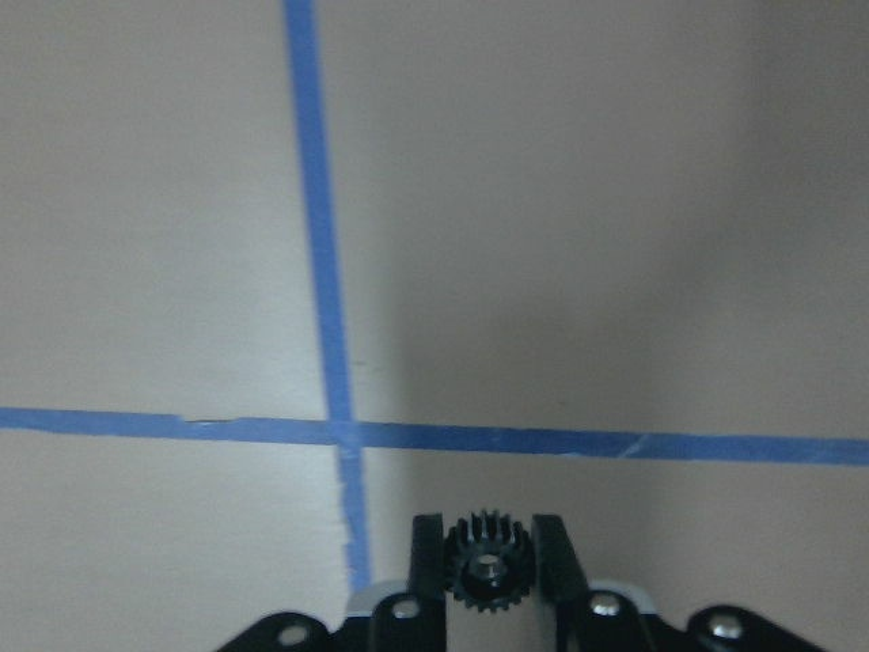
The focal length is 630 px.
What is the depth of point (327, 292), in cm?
22.0
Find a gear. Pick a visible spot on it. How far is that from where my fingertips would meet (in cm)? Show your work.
Where the fingertips would meet: pixel (487, 554), depth ~ 16.0 cm
Gear: pixel (486, 550), depth ~ 14.0 cm
Forward = object depth - fingertip depth = 14.0 - 16.0 = -2.0 cm
Right of the fingertips ~ -0.2 cm
Down from the fingertips ~ -0.8 cm
Total distance = sqrt(forward**2 + right**2 + down**2) = sqrt((-2.0)**2 + (-0.2)**2 + (-0.8)**2) = 2.2 cm
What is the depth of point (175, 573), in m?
0.260
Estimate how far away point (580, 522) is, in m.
0.231
